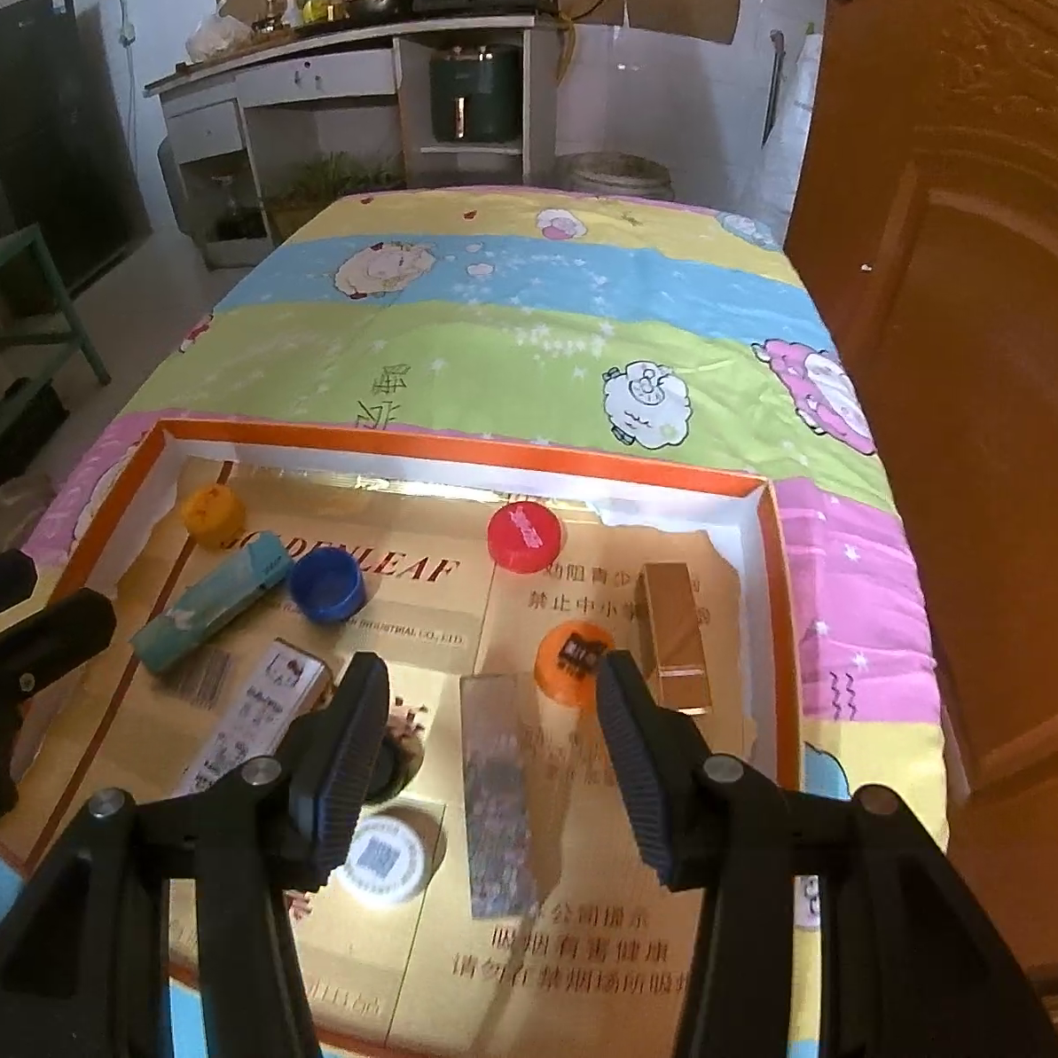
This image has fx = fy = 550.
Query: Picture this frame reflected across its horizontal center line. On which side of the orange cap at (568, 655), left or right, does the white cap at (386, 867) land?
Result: Left
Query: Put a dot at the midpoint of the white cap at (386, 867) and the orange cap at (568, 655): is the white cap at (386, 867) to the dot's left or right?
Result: Left
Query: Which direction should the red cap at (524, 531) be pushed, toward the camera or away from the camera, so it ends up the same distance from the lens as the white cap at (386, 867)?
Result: Toward the camera
